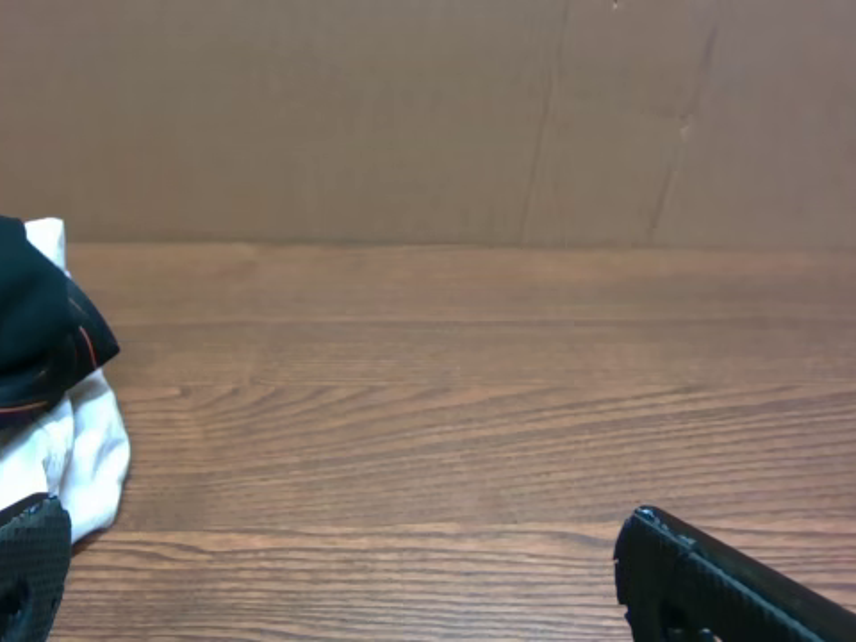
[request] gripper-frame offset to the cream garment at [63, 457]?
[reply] Left 5.4 in, down 4.3 in and forward 5.9 in
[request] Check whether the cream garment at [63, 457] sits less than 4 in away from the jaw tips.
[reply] No
